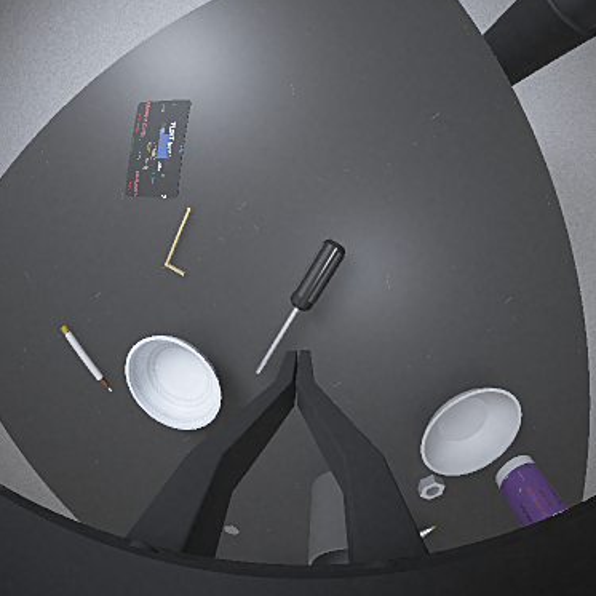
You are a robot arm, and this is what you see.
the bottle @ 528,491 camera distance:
241 mm
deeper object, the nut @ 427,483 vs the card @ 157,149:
The nut
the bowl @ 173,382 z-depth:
287 mm
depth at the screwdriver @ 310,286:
238 mm
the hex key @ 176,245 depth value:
256 mm
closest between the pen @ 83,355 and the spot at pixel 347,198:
The spot at pixel 347,198
